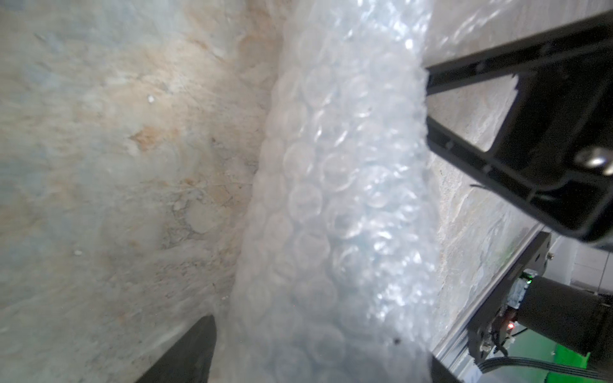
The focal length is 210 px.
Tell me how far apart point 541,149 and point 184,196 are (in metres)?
0.141

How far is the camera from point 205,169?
0.275ft

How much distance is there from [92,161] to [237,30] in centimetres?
6.5

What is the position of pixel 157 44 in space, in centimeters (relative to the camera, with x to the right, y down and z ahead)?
(-4.7, -4.6, 7.0)

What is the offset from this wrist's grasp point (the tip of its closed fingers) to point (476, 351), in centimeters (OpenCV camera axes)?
(21.4, 12.7, 16.4)

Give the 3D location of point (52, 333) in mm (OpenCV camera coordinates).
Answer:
(-82, 43, 70)

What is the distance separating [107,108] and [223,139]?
35 millimetres

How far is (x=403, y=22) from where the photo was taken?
69mm

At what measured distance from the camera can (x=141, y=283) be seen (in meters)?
0.080

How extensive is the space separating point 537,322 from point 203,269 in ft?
1.346

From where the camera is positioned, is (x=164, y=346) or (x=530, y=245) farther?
(x=530, y=245)

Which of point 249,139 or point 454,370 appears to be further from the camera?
point 454,370

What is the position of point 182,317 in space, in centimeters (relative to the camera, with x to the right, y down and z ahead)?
(-4.9, 4.7, 8.8)

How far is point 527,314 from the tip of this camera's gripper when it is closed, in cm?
36.2

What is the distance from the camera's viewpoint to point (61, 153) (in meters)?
0.065

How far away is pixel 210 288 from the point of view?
9.2cm

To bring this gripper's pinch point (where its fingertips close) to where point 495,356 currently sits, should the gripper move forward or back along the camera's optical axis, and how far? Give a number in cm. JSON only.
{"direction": "forward", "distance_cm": 20.3}

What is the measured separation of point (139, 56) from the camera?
2.70 inches

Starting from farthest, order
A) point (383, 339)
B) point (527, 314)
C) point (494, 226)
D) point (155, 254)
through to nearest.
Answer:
point (527, 314) → point (494, 226) → point (155, 254) → point (383, 339)

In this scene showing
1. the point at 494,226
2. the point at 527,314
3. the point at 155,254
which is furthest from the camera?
the point at 527,314

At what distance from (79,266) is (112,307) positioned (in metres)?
0.018

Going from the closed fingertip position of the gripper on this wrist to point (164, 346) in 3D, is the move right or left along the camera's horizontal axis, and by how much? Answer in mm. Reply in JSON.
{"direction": "left", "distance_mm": 55}

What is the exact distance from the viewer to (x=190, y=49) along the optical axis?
7.4 centimetres

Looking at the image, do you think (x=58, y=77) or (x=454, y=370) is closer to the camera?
(x=58, y=77)

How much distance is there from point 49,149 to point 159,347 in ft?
0.247

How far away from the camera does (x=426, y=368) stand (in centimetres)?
6.2

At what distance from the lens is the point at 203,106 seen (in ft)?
0.260
